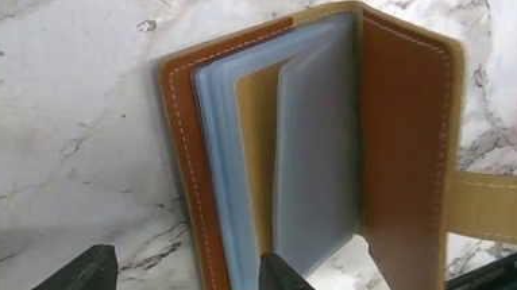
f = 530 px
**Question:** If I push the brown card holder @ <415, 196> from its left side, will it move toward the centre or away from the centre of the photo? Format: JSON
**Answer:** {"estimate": "away from the centre"}

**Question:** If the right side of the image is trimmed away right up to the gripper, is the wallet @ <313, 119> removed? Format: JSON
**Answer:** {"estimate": "yes"}

